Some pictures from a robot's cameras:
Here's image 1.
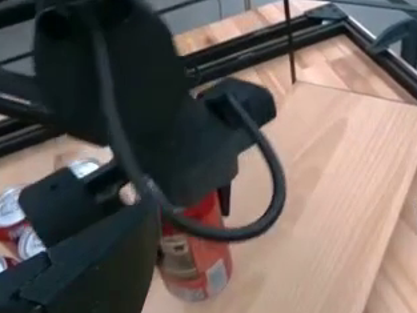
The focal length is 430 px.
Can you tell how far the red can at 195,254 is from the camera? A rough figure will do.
0.34 m
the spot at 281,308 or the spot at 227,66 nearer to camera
the spot at 281,308
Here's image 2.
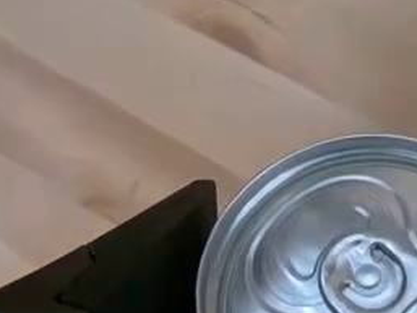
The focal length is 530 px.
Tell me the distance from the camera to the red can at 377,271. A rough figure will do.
0.08 m
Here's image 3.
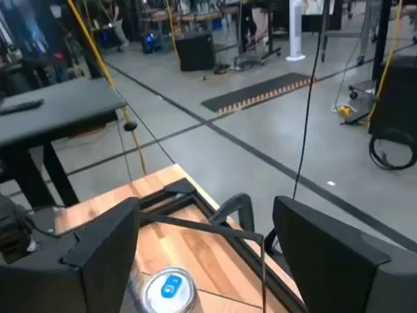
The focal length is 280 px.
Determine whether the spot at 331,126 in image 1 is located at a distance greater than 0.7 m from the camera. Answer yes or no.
no
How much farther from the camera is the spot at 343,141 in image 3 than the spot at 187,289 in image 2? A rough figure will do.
2.25 m
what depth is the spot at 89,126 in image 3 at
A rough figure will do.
0.87 m
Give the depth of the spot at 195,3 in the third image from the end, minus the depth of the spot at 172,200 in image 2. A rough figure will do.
2.59 m
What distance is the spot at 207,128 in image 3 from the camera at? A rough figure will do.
2.86 m
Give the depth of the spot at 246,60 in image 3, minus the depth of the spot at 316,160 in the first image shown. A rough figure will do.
3.98 m
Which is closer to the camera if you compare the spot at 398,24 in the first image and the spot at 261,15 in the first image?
the spot at 398,24 in the first image
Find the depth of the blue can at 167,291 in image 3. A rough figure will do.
0.26 m
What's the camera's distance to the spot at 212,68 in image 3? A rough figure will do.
4.64 m
